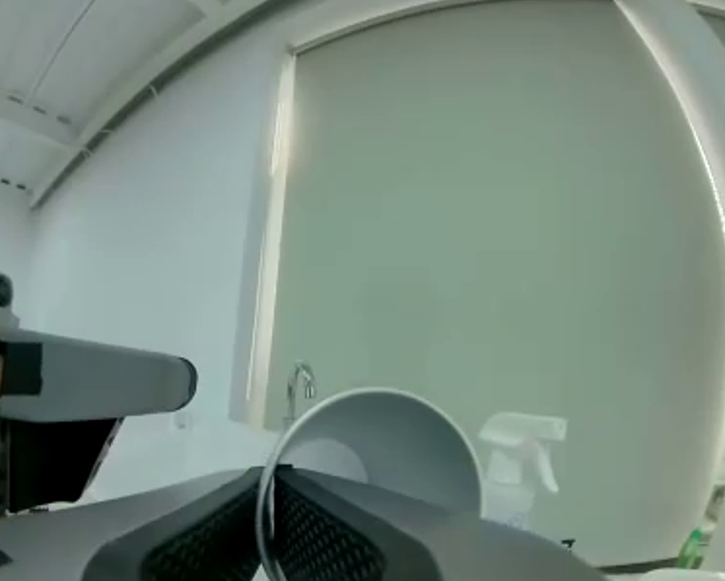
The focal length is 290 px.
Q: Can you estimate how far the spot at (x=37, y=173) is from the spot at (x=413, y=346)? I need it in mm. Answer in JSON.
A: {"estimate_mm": 4356}
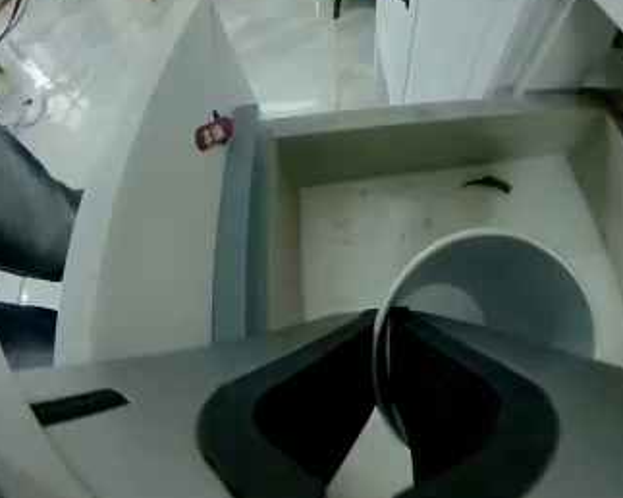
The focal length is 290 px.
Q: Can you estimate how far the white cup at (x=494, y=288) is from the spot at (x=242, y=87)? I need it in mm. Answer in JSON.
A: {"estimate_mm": 163}
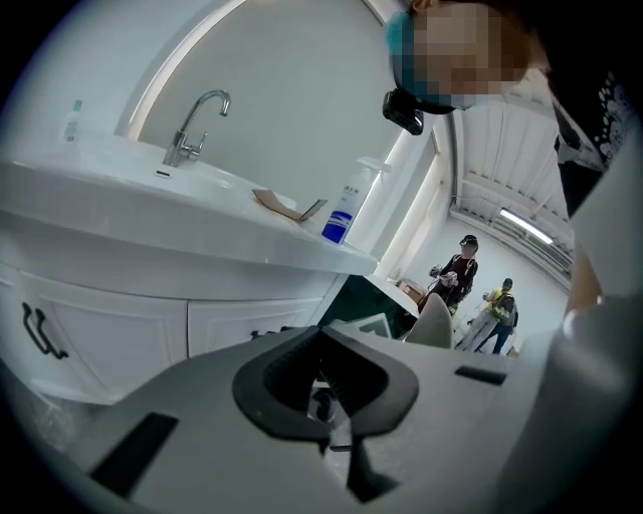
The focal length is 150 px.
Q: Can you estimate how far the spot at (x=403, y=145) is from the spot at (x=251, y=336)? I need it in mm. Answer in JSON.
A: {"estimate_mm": 1803}
